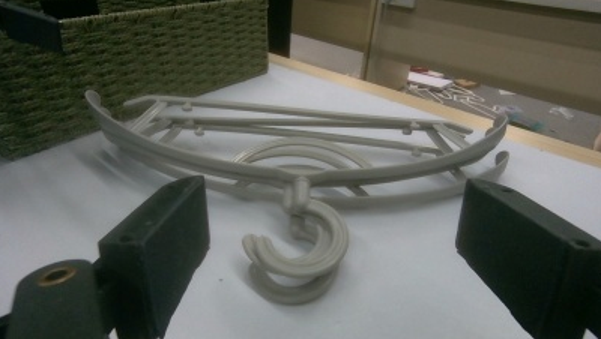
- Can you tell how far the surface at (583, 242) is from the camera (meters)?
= 0.07
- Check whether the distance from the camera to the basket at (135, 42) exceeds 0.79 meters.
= No.
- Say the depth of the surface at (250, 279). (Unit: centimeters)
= 23
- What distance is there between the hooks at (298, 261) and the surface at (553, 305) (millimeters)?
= 164
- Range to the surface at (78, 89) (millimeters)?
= 357
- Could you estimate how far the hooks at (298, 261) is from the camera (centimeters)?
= 22
